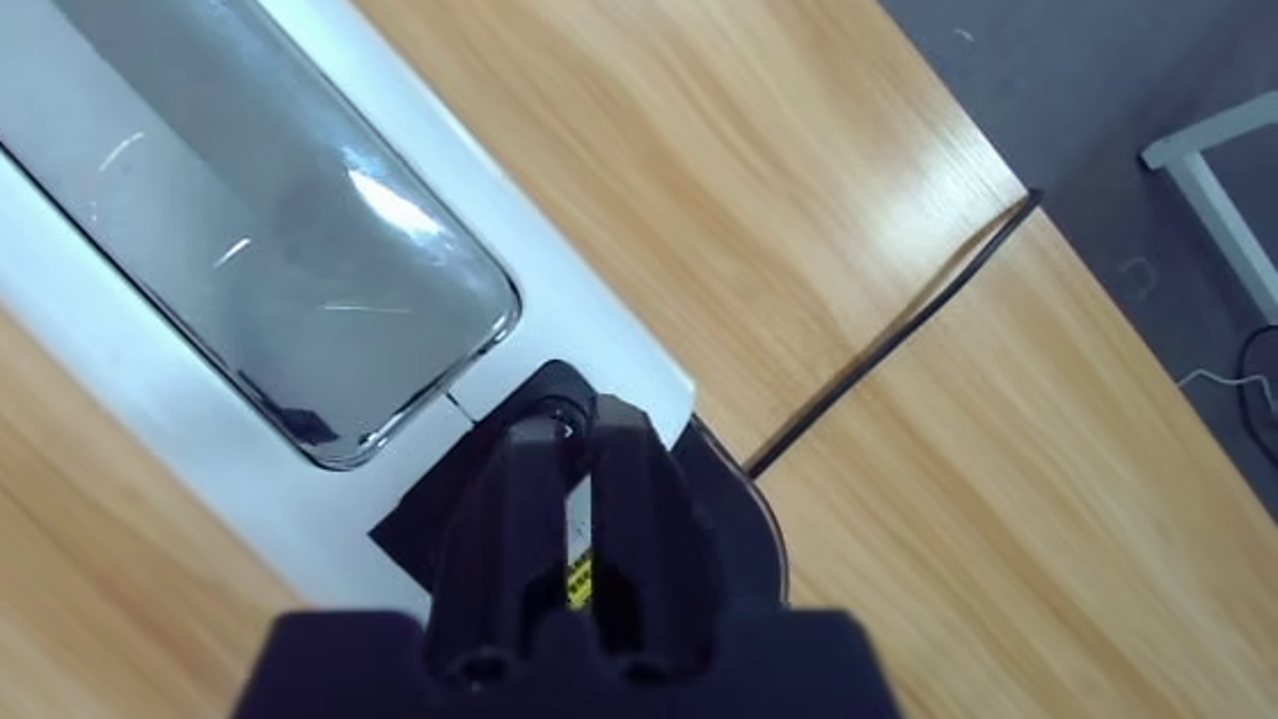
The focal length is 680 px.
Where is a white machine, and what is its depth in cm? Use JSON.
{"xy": [129, 104], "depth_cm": 11.7}
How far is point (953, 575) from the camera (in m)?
0.391
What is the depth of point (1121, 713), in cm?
41.1
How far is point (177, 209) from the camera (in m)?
0.118
